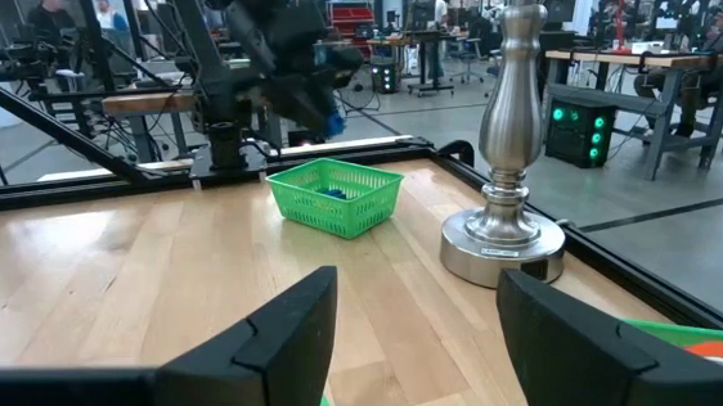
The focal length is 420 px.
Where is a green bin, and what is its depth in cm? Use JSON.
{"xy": [346, 217], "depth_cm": 48.2}
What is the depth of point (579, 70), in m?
3.366
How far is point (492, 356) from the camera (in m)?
0.317
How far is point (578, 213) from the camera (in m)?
2.385
